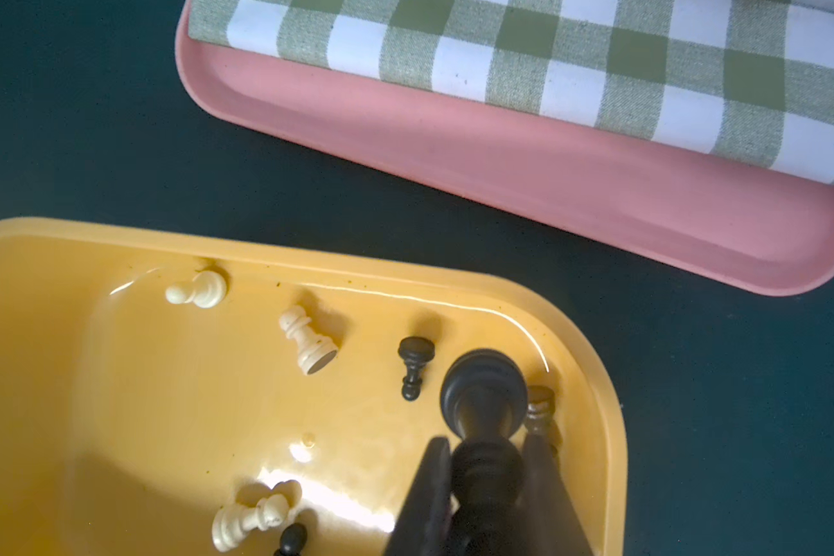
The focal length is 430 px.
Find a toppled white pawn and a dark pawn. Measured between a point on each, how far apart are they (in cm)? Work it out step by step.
Toppled white pawn: at (317, 348), depth ≈ 19.1 cm
Dark pawn: at (416, 348), depth ≈ 18.6 cm
Offset across the image ≈ 4.4 cm
Depth offset = 19.1 − 18.6 = 0.5 cm
Straight-line distance = √(offset across the image² + depth offset²) = √(4.4² + 0.5²) = 4.4 cm
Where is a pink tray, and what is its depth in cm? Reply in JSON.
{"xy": [763, 231], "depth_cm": 18.4}
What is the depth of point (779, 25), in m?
0.19
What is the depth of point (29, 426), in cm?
18.1
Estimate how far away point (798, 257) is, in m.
0.18
